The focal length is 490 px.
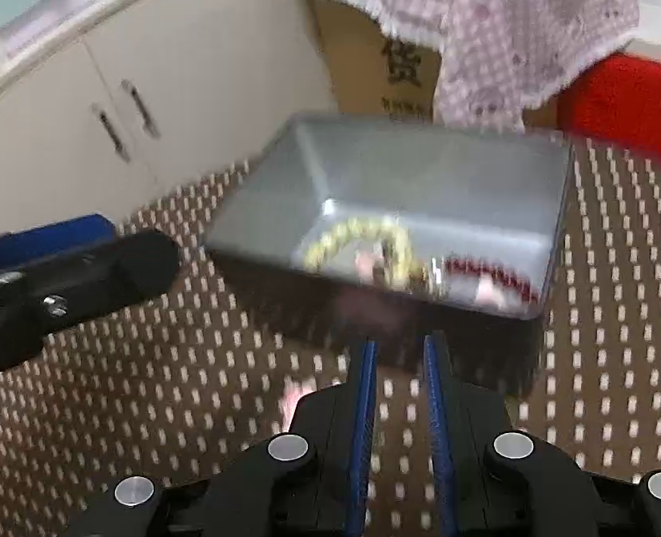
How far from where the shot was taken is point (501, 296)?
8.73 inches

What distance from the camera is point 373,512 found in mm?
180

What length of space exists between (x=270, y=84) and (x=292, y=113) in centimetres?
10.1

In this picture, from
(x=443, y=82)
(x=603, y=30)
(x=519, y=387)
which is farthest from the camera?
(x=603, y=30)

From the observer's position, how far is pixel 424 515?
17.4cm

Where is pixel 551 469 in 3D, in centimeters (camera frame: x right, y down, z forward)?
(3.4, 3.3, 6.9)

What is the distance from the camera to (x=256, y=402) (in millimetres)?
227

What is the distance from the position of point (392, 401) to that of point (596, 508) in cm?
15.0

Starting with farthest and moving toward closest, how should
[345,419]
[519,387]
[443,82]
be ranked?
[443,82]
[519,387]
[345,419]

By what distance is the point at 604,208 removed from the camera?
24.3 cm

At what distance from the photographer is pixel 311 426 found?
9.1 centimetres

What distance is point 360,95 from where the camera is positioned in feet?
3.605

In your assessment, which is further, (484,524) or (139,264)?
(139,264)

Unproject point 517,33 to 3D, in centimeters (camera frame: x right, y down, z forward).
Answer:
(31.3, -40.2, 73.3)

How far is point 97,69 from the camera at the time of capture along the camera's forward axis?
2.337ft

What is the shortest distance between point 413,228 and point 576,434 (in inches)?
5.47

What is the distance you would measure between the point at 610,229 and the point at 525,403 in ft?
0.369

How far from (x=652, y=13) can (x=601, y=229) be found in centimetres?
121.6

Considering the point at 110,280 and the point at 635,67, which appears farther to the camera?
the point at 635,67

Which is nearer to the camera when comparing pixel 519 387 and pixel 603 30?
pixel 519 387

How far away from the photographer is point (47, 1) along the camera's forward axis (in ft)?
2.198

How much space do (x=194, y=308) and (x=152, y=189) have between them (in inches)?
27.05

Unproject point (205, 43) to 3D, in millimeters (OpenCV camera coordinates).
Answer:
(-247, -418, 848)
